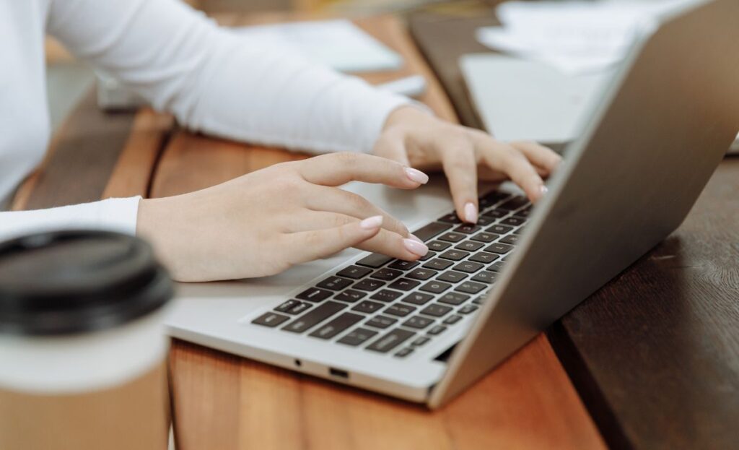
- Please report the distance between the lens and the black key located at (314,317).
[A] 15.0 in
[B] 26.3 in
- B
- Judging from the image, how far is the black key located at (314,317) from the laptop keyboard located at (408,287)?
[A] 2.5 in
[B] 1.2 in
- A
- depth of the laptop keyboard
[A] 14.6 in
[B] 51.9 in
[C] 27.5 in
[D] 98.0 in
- C
